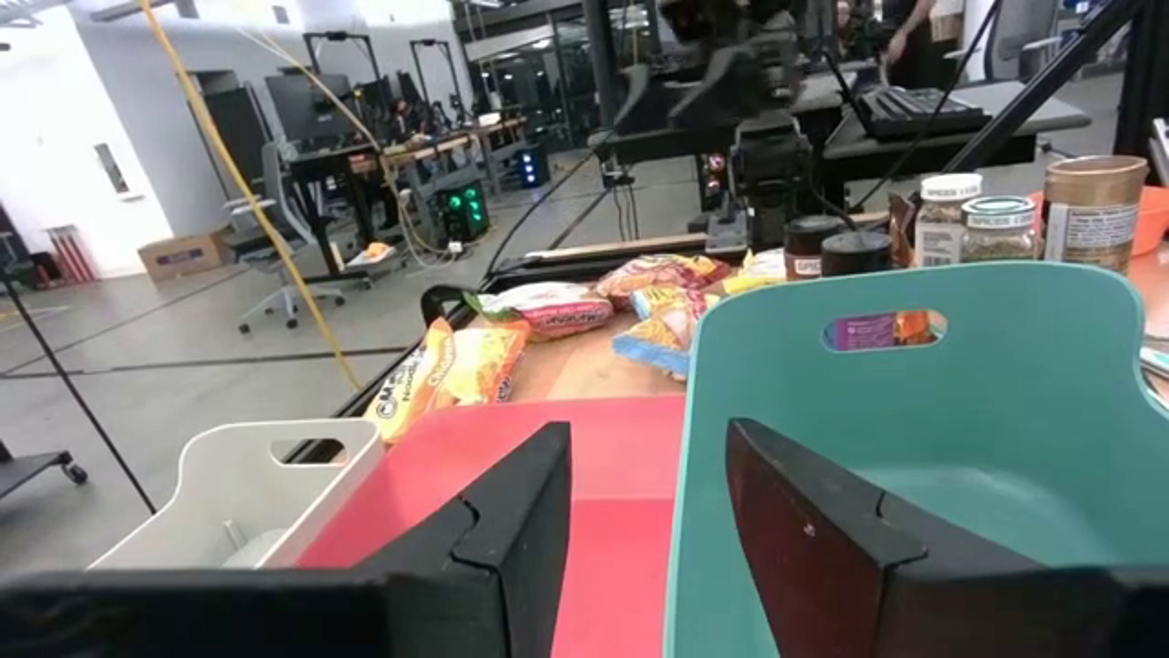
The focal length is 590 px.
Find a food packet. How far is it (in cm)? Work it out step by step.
Location: (457, 371)
Endpoints: (374, 396), (524, 339)
Size in pixels = √((524 - 374)² + (396 - 339)²) = 160 px
Actual size ≈ 13.8 cm
Depth = focal length × actual size / size in pixels = 590 × 13.8 / 160 = 50.9 cm
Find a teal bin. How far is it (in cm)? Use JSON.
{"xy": [1000, 421], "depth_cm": 30.2}
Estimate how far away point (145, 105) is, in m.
5.257
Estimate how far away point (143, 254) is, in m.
5.466
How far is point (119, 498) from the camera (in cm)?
221.3
